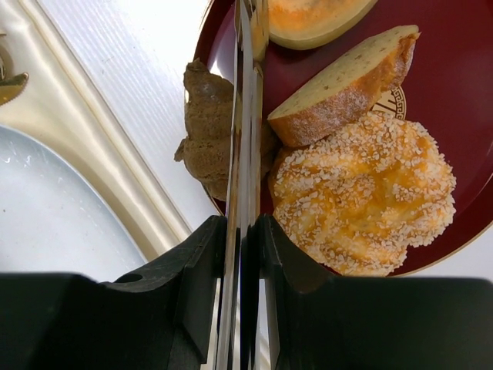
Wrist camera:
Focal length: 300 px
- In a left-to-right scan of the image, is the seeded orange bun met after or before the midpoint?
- after
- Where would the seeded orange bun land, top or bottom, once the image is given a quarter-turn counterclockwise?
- top
